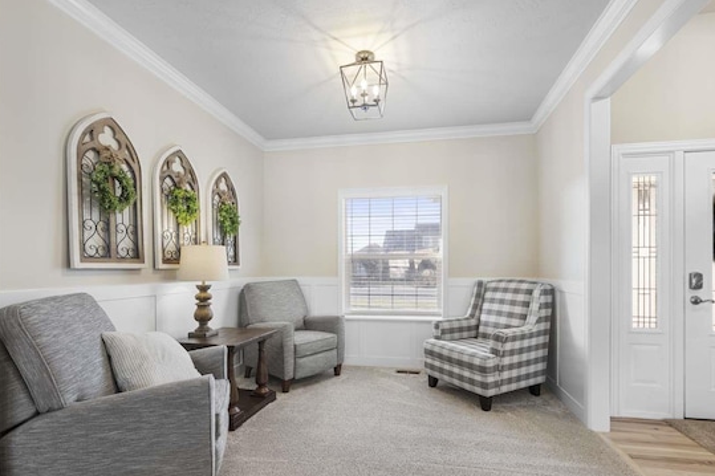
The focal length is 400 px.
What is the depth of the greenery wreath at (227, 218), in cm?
376.4
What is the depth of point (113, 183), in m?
2.40
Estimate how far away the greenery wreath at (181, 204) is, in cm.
306.6
